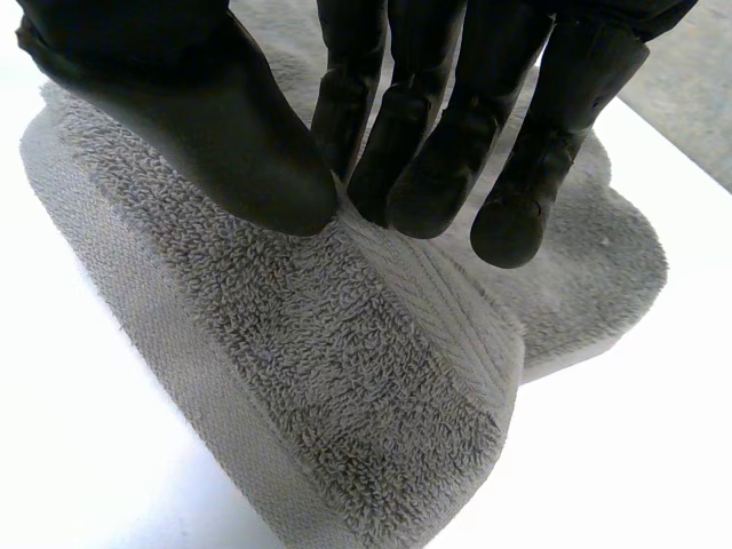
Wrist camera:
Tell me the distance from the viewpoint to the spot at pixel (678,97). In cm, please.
63.1 cm
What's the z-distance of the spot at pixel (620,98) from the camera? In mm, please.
697 mm
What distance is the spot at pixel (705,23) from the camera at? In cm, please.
60.1 cm
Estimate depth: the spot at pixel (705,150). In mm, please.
607 mm
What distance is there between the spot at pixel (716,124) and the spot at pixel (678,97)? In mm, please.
65 mm
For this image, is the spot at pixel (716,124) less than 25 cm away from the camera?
no
